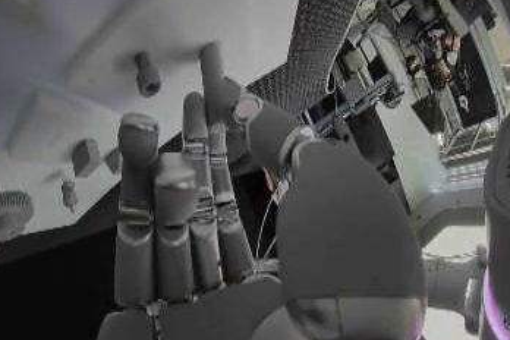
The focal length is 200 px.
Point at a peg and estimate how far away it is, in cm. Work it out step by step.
Location: (145, 72)
Edge pixels: (145, 51), (150, 97)
Size in pixels = √((150 − 145)² + (97 − 51)²) = 46 px
Real size ≈ 2.3 cm
Depth = focal length × real size / size in pixels = 200 × 2.3 / 46 = 10.0 cm
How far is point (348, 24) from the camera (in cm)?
23.7
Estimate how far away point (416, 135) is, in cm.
262.1
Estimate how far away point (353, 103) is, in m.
1.193
